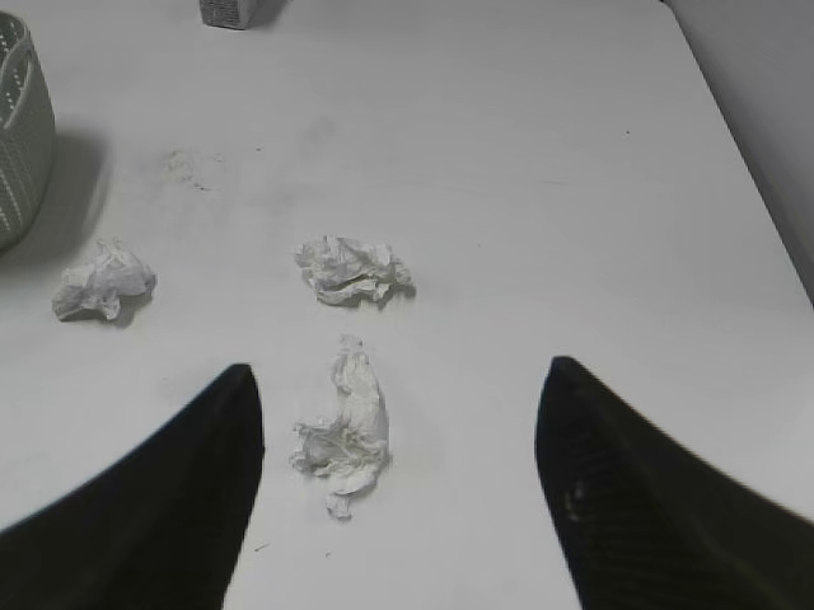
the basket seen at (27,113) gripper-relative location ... 207 mm left, 13 mm up, 268 mm forward.
